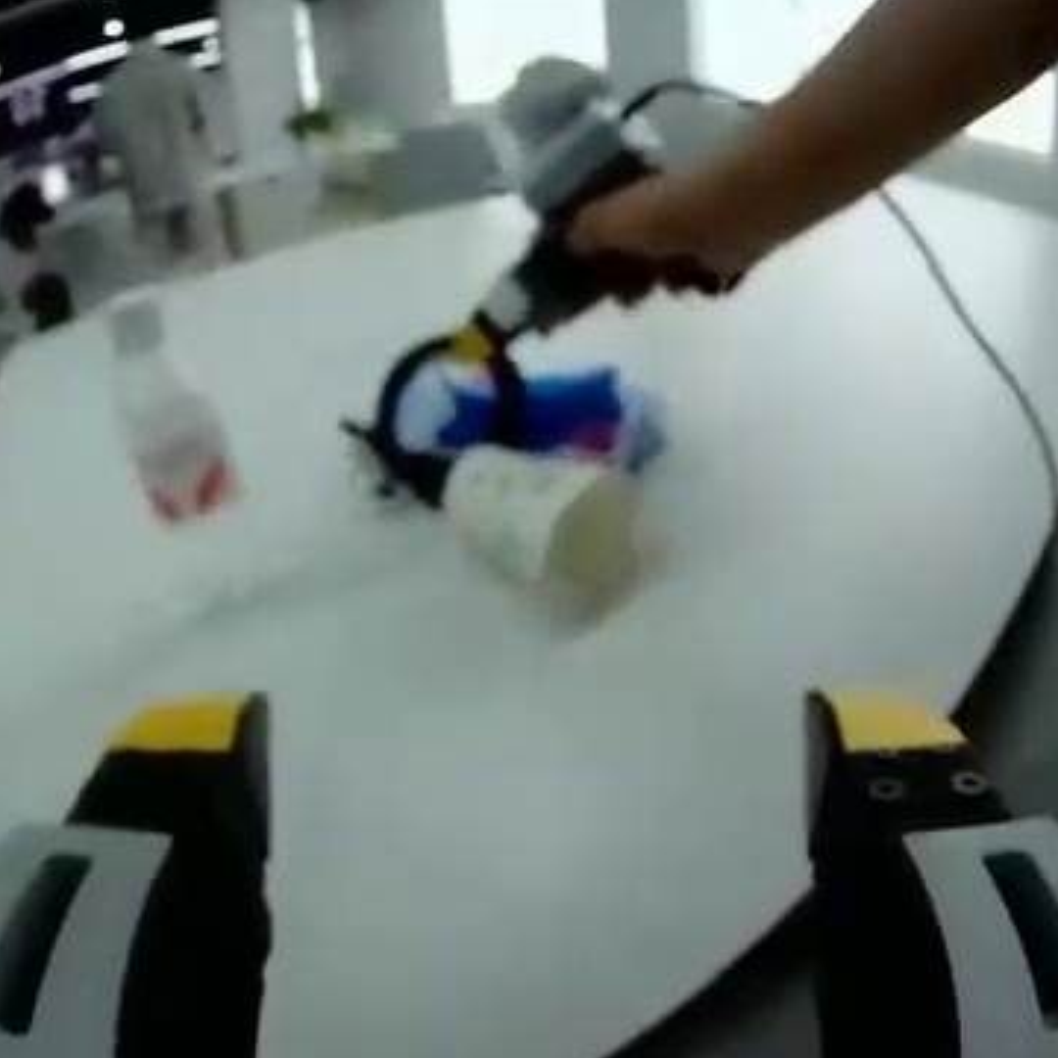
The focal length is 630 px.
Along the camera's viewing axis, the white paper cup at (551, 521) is 28.1 centimeters out.
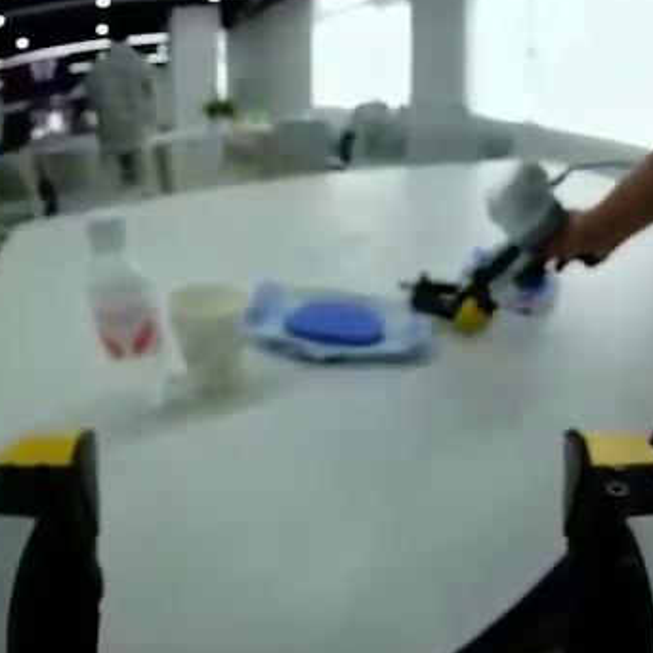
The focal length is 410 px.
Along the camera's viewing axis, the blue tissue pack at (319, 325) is 43.9 centimeters out.
